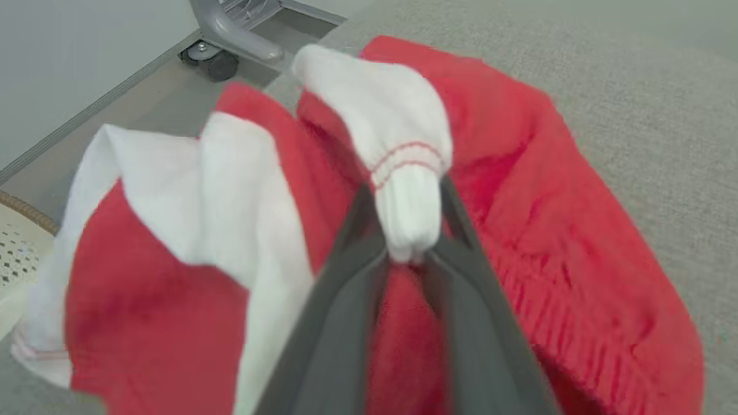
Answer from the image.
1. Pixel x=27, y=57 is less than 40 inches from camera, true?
yep
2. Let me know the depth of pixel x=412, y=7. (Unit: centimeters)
33.1
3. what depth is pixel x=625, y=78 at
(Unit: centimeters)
25.2
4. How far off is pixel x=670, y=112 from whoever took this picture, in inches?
9.2
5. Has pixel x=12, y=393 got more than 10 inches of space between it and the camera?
nope
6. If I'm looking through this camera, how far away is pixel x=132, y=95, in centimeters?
74.7
